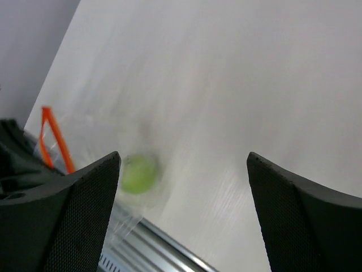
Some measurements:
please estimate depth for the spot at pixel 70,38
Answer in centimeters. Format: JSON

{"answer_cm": 65.7}

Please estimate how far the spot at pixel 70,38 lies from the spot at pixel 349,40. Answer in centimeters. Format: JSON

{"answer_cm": 70.1}

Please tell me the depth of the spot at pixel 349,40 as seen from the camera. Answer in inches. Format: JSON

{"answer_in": 15.6}

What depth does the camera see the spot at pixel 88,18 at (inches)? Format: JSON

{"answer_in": 25.4}

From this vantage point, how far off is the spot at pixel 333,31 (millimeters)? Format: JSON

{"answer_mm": 410}

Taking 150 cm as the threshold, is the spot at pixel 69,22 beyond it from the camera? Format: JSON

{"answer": false}

